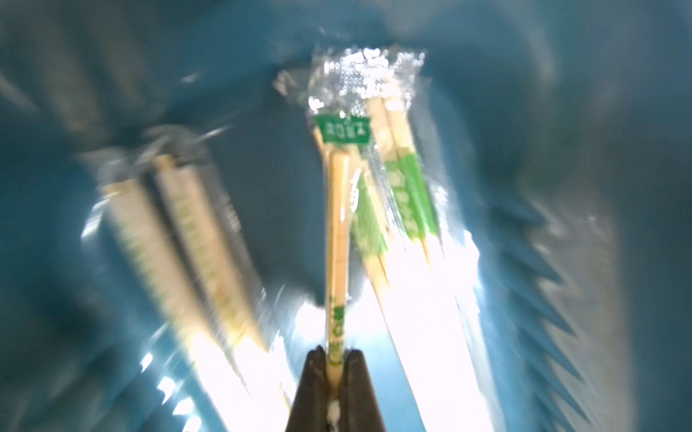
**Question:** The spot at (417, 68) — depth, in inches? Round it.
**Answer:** Around 3 in.

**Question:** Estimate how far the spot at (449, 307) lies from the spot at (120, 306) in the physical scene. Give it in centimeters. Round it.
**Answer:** Roughly 12 cm.

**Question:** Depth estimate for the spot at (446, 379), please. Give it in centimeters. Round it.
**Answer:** It's 13 cm away.

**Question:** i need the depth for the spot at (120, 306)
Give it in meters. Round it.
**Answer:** About 0.10 m.

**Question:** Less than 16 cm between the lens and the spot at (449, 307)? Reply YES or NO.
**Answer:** YES

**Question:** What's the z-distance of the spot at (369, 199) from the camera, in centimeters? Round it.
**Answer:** 10 cm or so.

